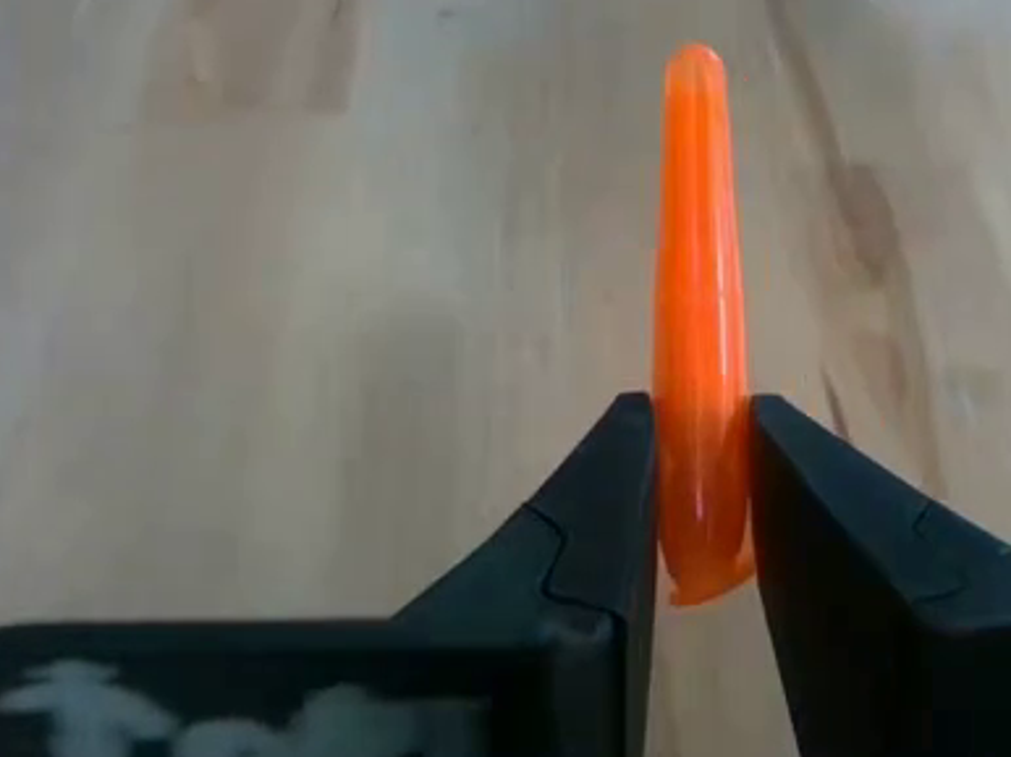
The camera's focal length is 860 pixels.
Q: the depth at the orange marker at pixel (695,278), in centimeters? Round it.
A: I'd estimate 12 cm.
